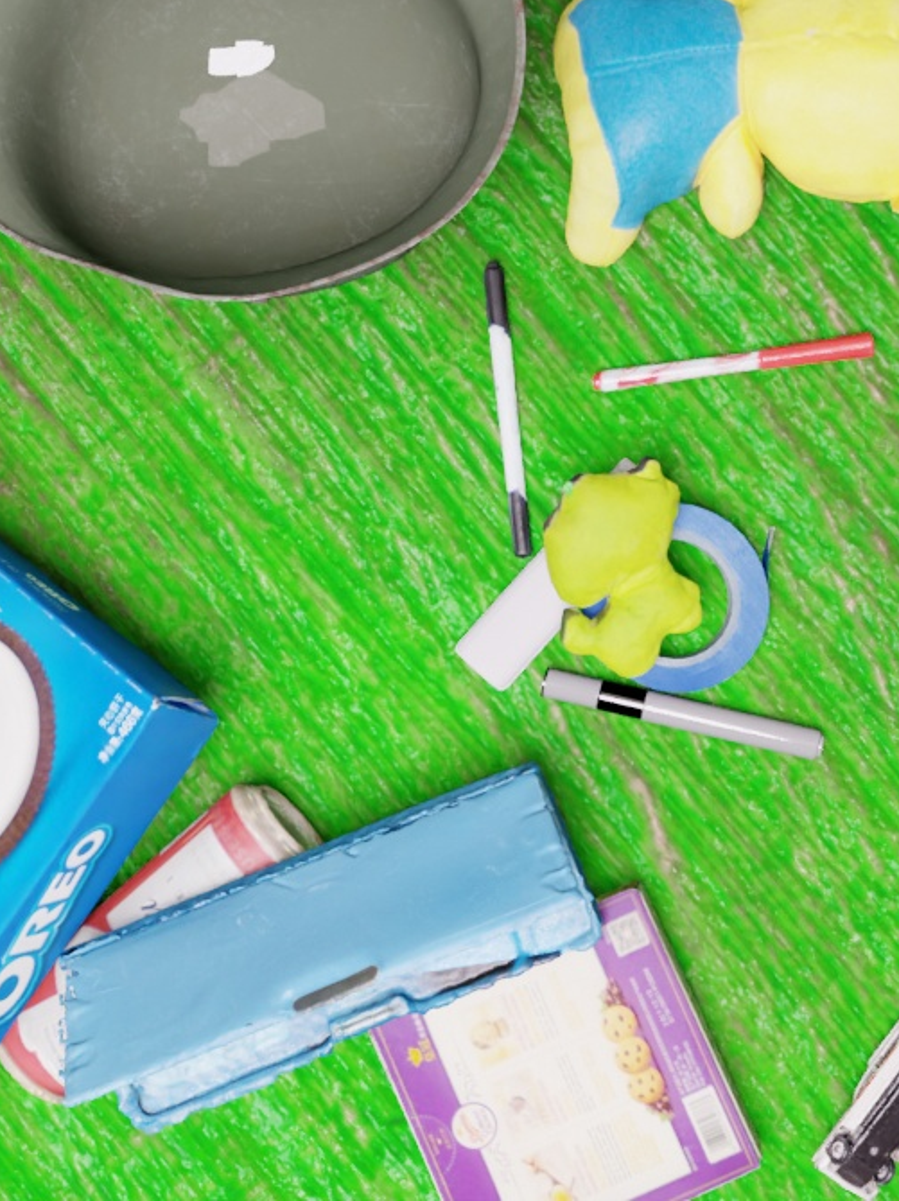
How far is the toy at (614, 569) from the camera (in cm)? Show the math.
Opposite edges: (595, 473), (637, 677)
True size ≈ 9.9 cm
Size in the image = √((637 − 595)² + (677 − 473)²) = 208 px
Focal length ≈ 1650 px
Depth = focal length × true size ÷ size in the image = 1650 × 9.9 ÷ 208 = 78.5 cm
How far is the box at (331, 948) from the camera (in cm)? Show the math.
Opposite edges: (63, 1061), (571, 848)
True size ≈ 23.9 cm
Size in the image = √((571 − 63)² + (1061 − 848)²) = 551 px
Depth = focal length × true size ÷ size in the image = 1650 × 23.9 ÷ 551 = 71.6 cm
